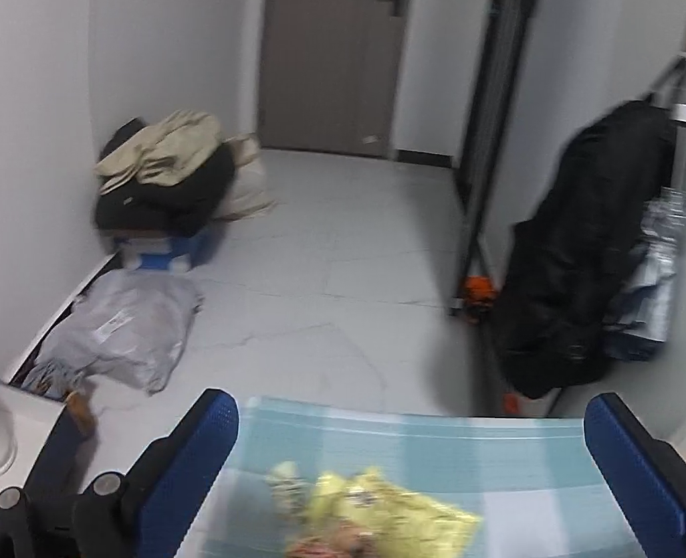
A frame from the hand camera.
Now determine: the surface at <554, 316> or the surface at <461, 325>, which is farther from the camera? The surface at <461, 325> is more distant.
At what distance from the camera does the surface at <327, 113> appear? Roughly 2.307 meters.
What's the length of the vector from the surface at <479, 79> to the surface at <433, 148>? I'd say 0.582 meters.
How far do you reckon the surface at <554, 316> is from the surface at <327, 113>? Around 2.124 meters, point to point.
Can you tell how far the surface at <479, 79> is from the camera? 1.825 meters from the camera.
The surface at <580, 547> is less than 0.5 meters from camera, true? Yes
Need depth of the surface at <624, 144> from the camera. 0.387 meters.
